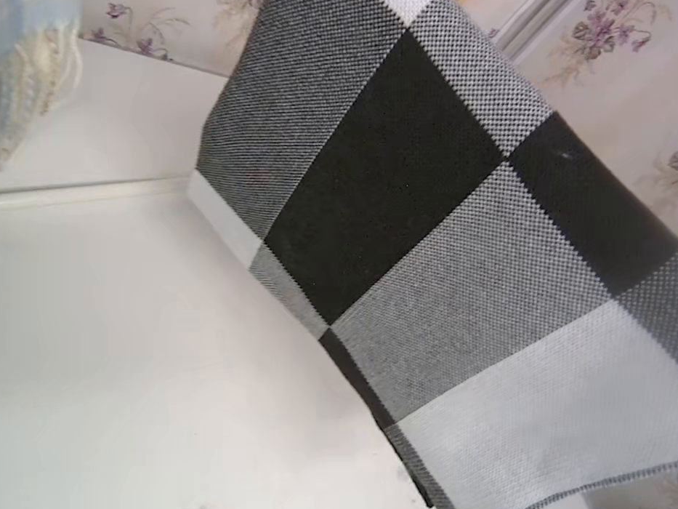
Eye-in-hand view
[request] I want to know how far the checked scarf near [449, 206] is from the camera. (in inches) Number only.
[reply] 9.3
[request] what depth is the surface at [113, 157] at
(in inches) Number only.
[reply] 19.0
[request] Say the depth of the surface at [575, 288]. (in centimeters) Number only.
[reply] 21.3
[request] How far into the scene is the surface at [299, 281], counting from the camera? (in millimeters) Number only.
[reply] 313
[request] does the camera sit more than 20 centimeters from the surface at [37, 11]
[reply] Yes
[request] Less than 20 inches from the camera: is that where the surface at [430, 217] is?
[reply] Yes
